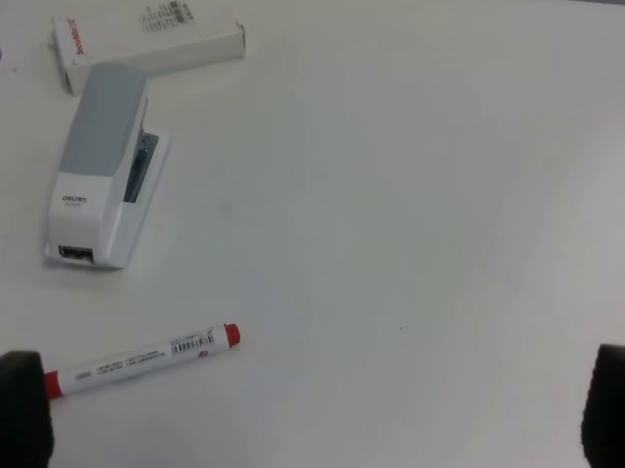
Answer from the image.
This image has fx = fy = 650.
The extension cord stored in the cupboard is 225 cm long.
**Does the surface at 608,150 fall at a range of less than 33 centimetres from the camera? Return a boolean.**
false

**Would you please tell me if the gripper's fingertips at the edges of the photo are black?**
Yes, the gripper's fingertips are black.

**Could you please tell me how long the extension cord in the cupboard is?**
The extension cord in the cupboard is 225 cm long.

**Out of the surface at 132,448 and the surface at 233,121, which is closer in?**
the surface at 132,448

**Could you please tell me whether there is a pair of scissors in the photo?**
No, there isn't.

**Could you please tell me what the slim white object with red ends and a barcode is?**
A red marker pen

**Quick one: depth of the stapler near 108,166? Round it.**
roughly 42 centimetres

